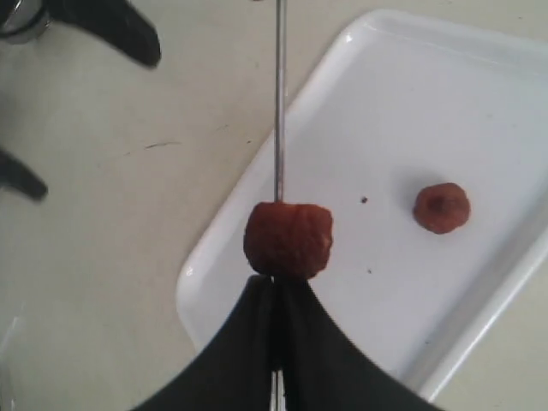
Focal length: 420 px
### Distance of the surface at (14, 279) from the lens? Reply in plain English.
Roughly 23.1 inches from the viewpoint.

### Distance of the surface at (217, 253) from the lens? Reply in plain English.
Roughly 12.8 inches from the viewpoint.

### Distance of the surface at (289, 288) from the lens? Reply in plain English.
Roughly 4.2 inches from the viewpoint.

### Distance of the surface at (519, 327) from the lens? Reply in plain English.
Roughly 7.2 inches from the viewpoint.

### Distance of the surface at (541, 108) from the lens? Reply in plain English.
Roughly 8.1 inches from the viewpoint.

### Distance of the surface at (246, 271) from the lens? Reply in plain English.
Roughly 11.8 inches from the viewpoint.

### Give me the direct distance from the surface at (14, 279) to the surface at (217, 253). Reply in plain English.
approx 16.3 inches

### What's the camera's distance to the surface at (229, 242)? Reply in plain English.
Around 12.6 inches.

